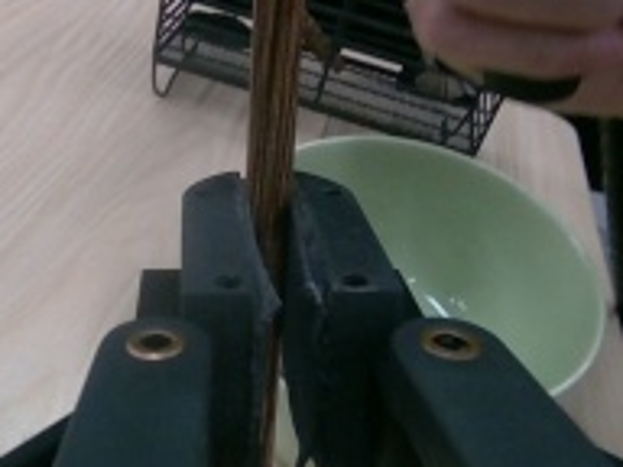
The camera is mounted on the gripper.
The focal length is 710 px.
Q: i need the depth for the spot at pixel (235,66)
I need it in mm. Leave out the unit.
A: 455
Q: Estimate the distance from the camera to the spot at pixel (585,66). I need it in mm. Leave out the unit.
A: 175
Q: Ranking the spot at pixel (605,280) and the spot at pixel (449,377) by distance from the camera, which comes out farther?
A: spot at pixel (605,280)
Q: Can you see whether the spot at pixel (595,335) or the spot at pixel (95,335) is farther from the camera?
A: spot at pixel (95,335)
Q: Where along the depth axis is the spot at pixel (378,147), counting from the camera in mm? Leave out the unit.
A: 284
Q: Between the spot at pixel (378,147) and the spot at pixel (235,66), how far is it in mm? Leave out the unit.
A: 202
